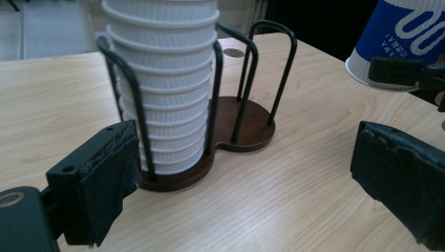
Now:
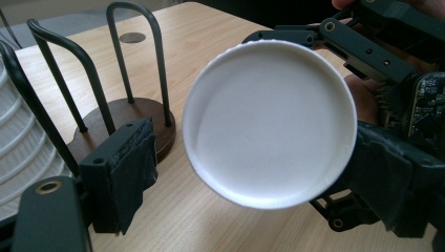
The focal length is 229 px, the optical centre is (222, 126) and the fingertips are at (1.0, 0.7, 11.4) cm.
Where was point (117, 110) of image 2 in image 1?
[226, 104]
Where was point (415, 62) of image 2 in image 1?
out of view
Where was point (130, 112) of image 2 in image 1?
[237, 108]
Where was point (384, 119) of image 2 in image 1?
out of view
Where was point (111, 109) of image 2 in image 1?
[222, 103]
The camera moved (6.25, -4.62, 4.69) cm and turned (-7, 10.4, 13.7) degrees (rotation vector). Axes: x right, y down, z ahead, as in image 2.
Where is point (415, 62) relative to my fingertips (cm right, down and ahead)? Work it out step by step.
In image 1: out of view, so can't triangulate
Estimated depth ≈ 13.5 cm
Right of the camera = (x - centre x) × depth / focal length = (415 - 222) × 13.5 / 229 = 11.4 cm
Down from the camera = (y - centre y) × depth / focal length = (62 - 126) × 13.5 / 229 = -3.8 cm
From the fingertips = (right, down, depth) - fingertips = (11.4, -3.8, 13.5) - (1.0, 0.7, 11.4) = (10.4, -4.5, 2.1) cm
Between the fingers? no
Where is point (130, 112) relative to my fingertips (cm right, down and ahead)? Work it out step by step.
In image 1: (237, 108)
Lens distortion: small
Corrected for the turn = (237, 108) rotated by (7, -10.4, -13.7) degrees = (187, 81)
Parallax in x = 187 - 130 = 57 px
Pixels from centre = 187 - 222 = -35 px
Depth = (focal length × move right - pixels from centre × move ahead) / parallax = (229 × 6.25 - (-35) × 4.69) / 57 = (1431.25 - (-164.15)) / 57 = 1595.4 / 57 = 28.0 cm
Right of the camera = (x - centre x) × depth / focal length = (130 - 222) × 28.0 / 229 = -11.2 cm
Down from the camera = (y - centre y) × depth / focal length = (112 - 126) × 28.0 / 229 = -1.7 cm
From the fingertips = (right, down, depth) - fingertips = (-11.2, -1.7, 28.0) - (1.0, 0.7, 11.4) = (-12.2, -2.4, 16.6) cm
Between the fingers? no
